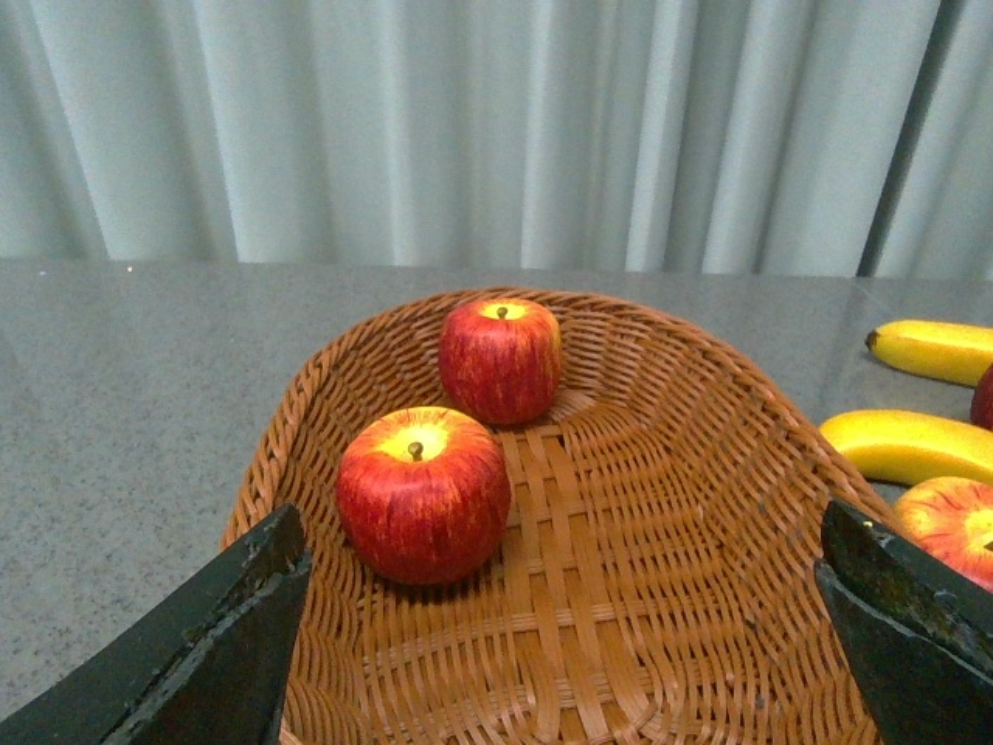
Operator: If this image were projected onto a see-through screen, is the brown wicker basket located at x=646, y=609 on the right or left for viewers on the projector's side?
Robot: Right
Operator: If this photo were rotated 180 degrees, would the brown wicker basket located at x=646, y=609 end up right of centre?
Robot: No
